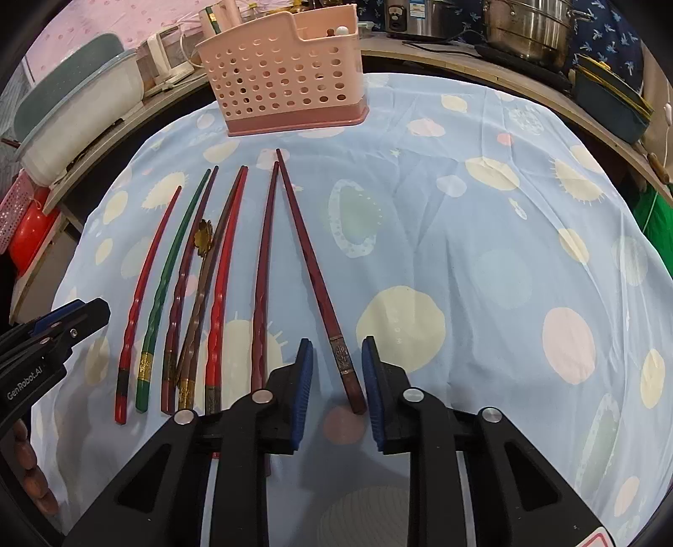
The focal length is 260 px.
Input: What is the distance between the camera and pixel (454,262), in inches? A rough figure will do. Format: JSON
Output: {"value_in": 6}
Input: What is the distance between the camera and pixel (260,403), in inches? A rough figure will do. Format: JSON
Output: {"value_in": 3}
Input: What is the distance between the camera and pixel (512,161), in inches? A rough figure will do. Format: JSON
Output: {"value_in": 7}
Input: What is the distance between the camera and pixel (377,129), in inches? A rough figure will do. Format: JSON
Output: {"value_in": 9}
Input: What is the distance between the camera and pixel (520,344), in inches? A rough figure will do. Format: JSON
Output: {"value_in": 4}
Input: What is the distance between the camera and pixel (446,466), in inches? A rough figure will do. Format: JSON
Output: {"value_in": 2}
